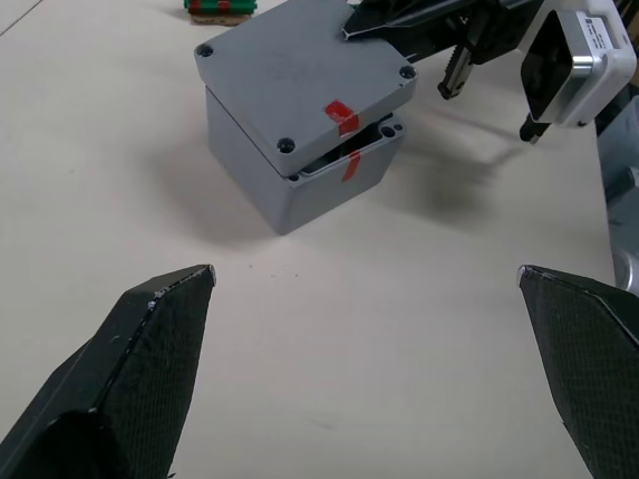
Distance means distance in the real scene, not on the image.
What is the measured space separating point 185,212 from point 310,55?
0.317 feet

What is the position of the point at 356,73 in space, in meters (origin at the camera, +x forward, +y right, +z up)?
(0.191, 0.016, 0.072)

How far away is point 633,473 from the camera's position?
0.06 m

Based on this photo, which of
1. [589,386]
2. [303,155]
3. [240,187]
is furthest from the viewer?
[240,187]

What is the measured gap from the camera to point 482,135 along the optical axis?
29.5 centimetres

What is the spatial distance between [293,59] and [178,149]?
0.283ft

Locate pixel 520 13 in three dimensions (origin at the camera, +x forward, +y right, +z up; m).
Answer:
(0.197, 0.091, 0.102)

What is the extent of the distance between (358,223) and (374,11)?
0.338 ft

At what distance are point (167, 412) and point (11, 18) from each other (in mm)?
308

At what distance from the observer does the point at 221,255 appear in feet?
0.70

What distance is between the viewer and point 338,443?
0.568 feet

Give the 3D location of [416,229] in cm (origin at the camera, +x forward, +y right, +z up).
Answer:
(24.4, 5.4, 0.5)

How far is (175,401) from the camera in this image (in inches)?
3.01

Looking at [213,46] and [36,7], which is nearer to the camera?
[213,46]

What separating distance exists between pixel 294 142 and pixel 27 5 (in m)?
0.23

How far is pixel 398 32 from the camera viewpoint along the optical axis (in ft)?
0.66

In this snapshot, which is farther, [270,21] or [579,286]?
[270,21]

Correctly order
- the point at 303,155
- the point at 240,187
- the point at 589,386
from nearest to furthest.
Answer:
1. the point at 589,386
2. the point at 303,155
3. the point at 240,187

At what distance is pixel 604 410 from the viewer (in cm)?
6.9

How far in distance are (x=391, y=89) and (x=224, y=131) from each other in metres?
0.08

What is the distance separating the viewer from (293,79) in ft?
0.62

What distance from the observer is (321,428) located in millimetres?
175
